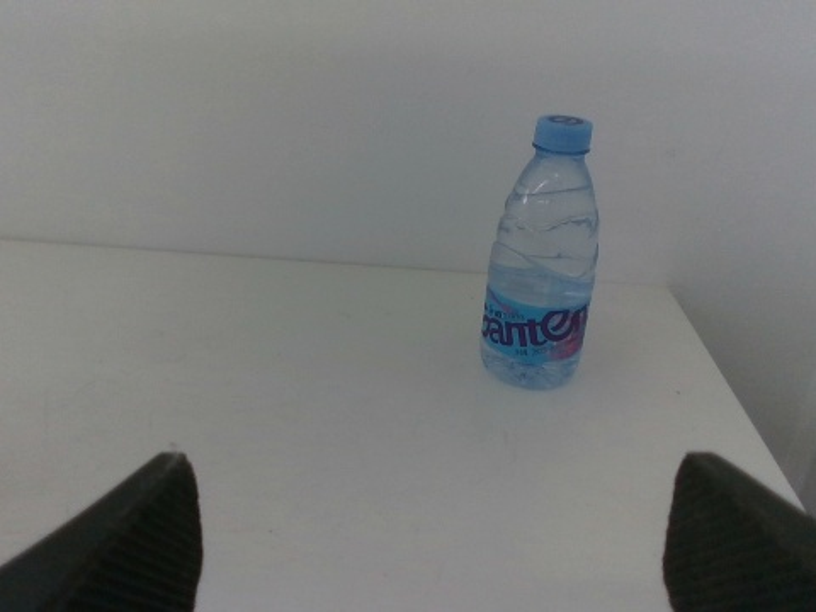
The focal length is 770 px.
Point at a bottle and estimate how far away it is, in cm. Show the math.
Position in the image: (543, 257)
Endpoints: (525, 385), (564, 116)
Apparent size = √((564 − 525)² + (385 − 116)²) = 272 px
Real size ≈ 16.5 cm
Distance = focal length × real size / apparent size = 770 × 16.5 / 272 = 46.7 cm
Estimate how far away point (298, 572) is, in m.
0.347
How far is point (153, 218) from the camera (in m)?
0.650
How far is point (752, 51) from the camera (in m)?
0.563
